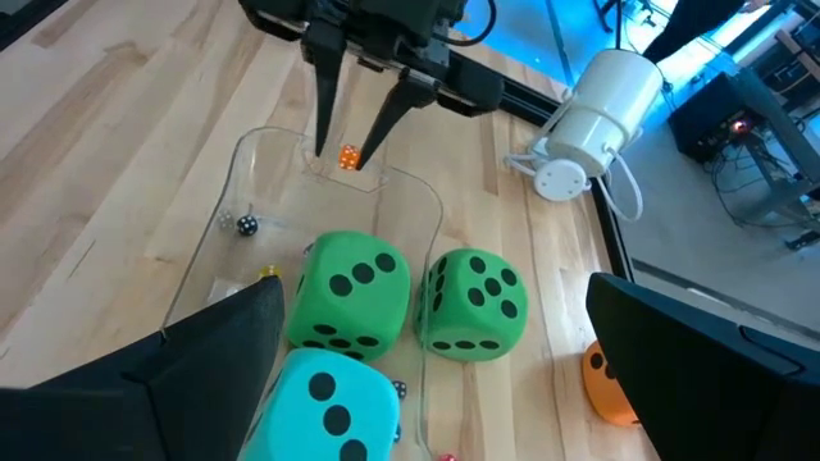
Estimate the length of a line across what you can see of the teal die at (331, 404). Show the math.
Real size ~ 8.1 cm
Edge pixels: (267, 404), (399, 404)
Apparent size = 399 - 267 = 132 px
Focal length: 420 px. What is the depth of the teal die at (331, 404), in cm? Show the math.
Distance = focal length * real size / apparent size = 420 * 8.1 / 132 = 25.8 cm
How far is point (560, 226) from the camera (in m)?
0.59
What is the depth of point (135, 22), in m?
0.46
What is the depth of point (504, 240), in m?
0.52
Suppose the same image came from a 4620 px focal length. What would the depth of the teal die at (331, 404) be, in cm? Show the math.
Distance = focal length * real size / apparent size = 4620 * 8.1 / 132 = 283.5 cm
